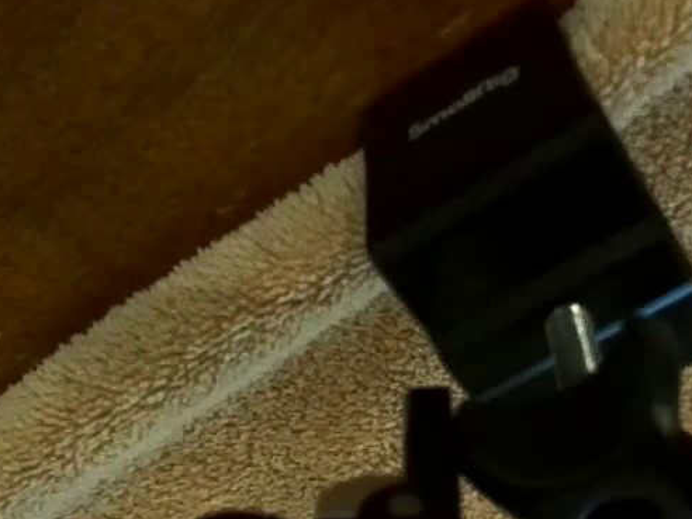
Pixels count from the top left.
Give the range difference of the point at 175,76 relative to the point at 578,470. Reply in plain English. Answer: About 8.2cm further away.
Seen from the camera, which is farther off, the point at 322,179 or the point at 497,421? Reply in plain English. Answer: The point at 322,179 lies farther out.
Compute the depth of the point at 395,314 in camera coordinates. Reply in plain English. Answer: 25.4cm, roughly.
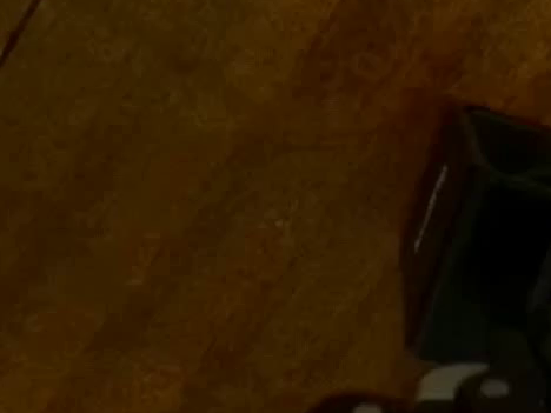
Seen from the camera, which is farther off, the point at 203,126 or the point at 325,407? Reply in plain English. Answer: The point at 203,126 lies farther out.
Compute the depth of the point at 186,247 in camera coordinates. Reply in plain English. Answer: 25.9cm, roughly.
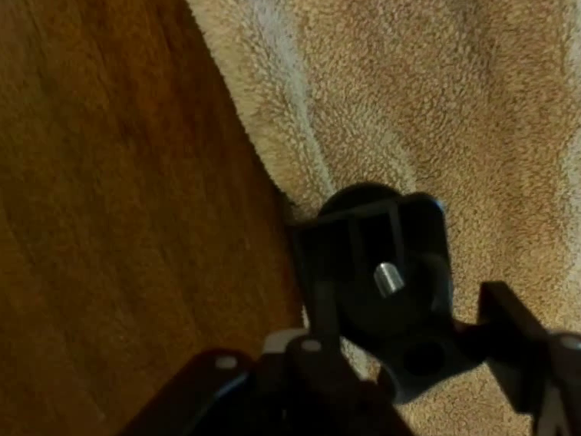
Seen from the camera, which is farther off, the point at 20,60 or the point at 498,54? Reply in plain English. Answer: The point at 498,54 lies farther out.
Compute the depth of the point at 212,95 in camera coordinates. Reply in plain English. Answer: 22.9cm, roughly.
